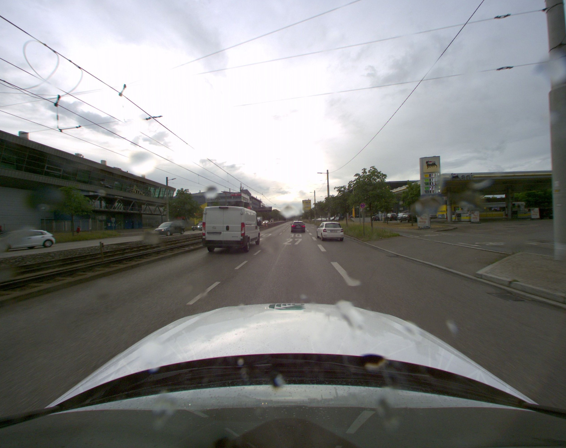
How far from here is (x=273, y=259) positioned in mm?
8845

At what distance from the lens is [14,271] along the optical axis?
8566 millimetres

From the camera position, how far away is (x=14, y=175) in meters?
34.5

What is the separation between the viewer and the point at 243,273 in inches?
257

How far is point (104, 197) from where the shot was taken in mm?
50469

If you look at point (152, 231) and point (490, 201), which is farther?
point (490, 201)

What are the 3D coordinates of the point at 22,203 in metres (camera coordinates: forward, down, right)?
(39.07, -3.69, -46.57)

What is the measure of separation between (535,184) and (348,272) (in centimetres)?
4583

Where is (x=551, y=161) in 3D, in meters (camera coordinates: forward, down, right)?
(6.35, -1.82, 7.88)

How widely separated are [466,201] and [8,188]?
289ft

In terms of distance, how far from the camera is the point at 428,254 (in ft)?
30.5

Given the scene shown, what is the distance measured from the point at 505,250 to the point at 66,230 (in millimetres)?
58278

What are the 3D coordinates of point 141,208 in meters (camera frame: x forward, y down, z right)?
(73.21, -5.18, -47.33)

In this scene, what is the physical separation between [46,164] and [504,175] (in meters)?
69.9

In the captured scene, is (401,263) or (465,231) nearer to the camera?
(401,263)

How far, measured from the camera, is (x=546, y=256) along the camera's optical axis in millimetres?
6907

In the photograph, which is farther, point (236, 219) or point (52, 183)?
point (52, 183)

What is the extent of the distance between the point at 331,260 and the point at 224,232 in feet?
15.3

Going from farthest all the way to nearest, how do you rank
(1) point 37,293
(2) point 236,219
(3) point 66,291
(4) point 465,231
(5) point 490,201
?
(5) point 490,201
(4) point 465,231
(2) point 236,219
(3) point 66,291
(1) point 37,293

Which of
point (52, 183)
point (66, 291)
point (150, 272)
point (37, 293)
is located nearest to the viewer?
point (37, 293)

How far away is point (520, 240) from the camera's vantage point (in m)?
11.0

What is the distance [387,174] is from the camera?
61.1 ft

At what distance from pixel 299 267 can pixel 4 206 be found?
55514 millimetres
